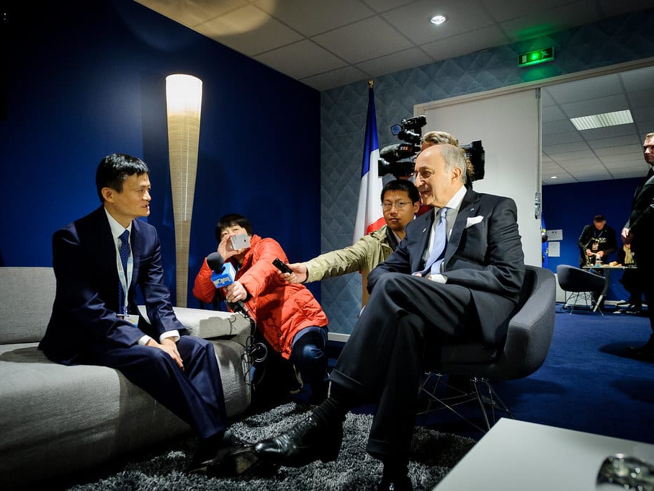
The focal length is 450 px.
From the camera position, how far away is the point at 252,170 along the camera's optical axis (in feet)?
13.4

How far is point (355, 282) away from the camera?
4.72 metres

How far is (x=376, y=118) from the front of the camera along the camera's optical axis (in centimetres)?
458

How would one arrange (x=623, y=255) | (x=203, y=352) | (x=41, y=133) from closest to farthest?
(x=203, y=352), (x=41, y=133), (x=623, y=255)

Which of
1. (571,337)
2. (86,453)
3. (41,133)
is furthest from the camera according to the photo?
(571,337)

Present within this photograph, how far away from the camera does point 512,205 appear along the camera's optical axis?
1.90 meters

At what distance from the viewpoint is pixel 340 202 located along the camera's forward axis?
4807 mm

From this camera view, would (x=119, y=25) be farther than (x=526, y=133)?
No

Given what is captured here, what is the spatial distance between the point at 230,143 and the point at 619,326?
526 centimetres

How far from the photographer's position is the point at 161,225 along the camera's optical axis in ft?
10.5

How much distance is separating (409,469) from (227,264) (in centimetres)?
106

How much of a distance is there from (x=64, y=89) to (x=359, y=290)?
3.11m

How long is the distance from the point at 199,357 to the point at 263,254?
81 centimetres

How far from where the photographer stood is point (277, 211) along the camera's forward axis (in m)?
4.36

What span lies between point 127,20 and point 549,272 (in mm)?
3096

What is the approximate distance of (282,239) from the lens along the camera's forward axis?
14.4ft

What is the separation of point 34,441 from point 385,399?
1.12 m

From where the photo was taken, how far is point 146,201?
1912 mm

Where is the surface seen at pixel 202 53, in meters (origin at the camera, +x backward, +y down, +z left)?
(-3.65, -1.57, 1.02)

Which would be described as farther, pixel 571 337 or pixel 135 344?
pixel 571 337

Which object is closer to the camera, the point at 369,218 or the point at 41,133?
the point at 41,133

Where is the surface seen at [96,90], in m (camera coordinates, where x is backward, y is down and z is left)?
(-2.86, -1.00, 1.49)

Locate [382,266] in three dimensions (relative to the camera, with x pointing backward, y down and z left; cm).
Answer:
(-209, 10, -26)
